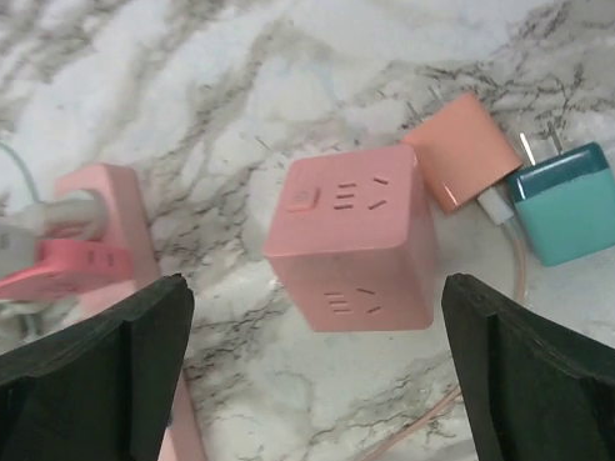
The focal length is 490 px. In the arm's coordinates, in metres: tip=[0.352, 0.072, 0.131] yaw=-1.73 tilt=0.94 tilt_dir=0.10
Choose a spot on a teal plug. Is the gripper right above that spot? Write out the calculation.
Teal plug: pixel (568, 200)
Where the gripper would land: (359, 275)
Offset right in the image: about 0.079 m
Offset up in the image: about 0.029 m
Image right, in the arm's axes = (cos(yaw), sin(yaw)) = (cos(-1.73), sin(-1.73)) = (-0.159, -0.987)
Image up, in the arm's axes = (-sin(yaw), cos(yaw)) = (0.987, -0.159)
Move = offset right * image right + offset up * image up = 0.079 * (-0.159, -0.987) + 0.029 * (0.987, -0.159) = (0.016, -0.083) m
Goal = tip + move = (0.352, 0.072) + (0.016, -0.083) = (0.368, -0.011) m
Length of the move = sqrt(0.016^2 + (-0.083)^2) = 0.085 m
Lined up (within 0.02 m)? 0.085 >= 0.02, so no
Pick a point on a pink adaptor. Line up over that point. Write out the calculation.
Pink adaptor: pixel (351, 239)
Where the gripper would land: (359, 275)
Offset right in the image: about -0.001 m
Offset up in the image: about 0.014 m
Image right, in the arm's axes = (cos(yaw), sin(yaw)) = (cos(-1.73), sin(-1.73)) = (-0.159, -0.987)
Image up, in the arm's axes = (-sin(yaw), cos(yaw)) = (0.987, -0.159)
Move = offset right * image right + offset up * image up = -0.001 * (-0.159, -0.987) + 0.014 * (0.987, -0.159) = (0.014, -0.001) m
Goal = tip + move = (0.352, 0.072) + (0.014, -0.001) = (0.366, 0.071) m
Length of the move = sqrt(0.014^2 + (-0.001)^2) = 0.014 m
Lined up before moving (within 0.02 m)? 0.014 < 0.02, so yes
